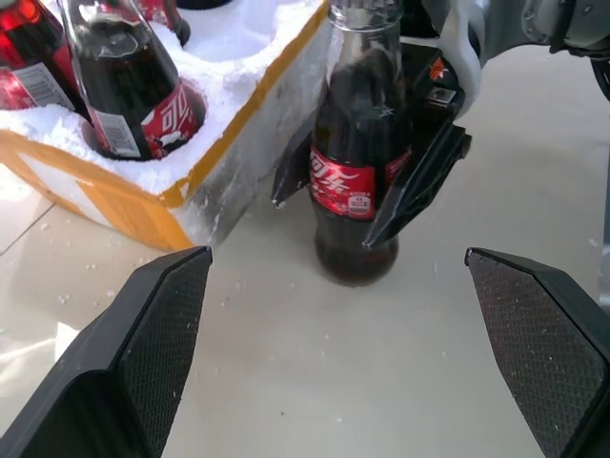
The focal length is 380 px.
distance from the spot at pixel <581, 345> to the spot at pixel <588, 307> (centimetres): 1.0
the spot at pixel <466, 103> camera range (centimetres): 20.0
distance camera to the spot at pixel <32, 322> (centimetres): 24.6
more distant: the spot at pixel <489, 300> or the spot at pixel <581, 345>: spot at pixel <489, 300>
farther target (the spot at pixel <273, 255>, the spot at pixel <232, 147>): spot at pixel <273, 255>
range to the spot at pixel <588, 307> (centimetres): 6.7
